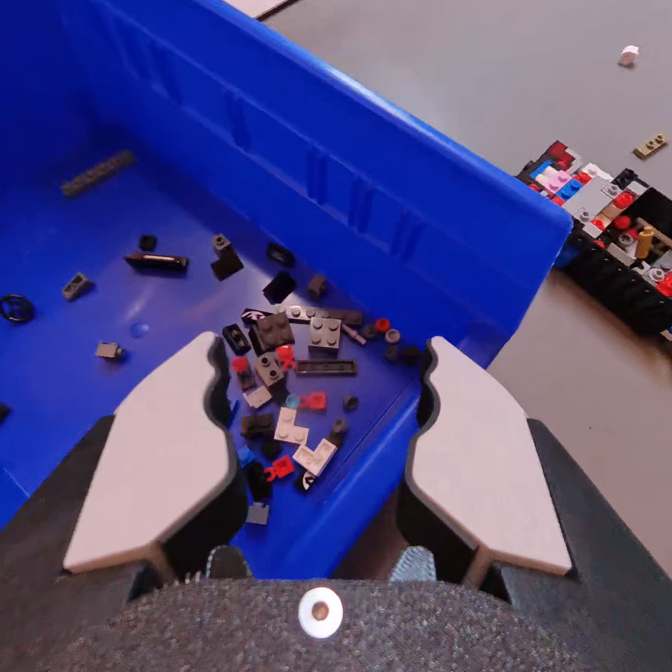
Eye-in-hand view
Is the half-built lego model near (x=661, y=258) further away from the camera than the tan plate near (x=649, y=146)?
No.
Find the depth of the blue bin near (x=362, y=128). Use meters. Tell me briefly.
Its depth is about 0.127 m.
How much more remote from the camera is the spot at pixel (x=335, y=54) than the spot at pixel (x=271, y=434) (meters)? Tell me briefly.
Approximately 0.103 m.
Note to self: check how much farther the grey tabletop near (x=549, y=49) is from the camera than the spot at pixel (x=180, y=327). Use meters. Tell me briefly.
0.082 m behind.
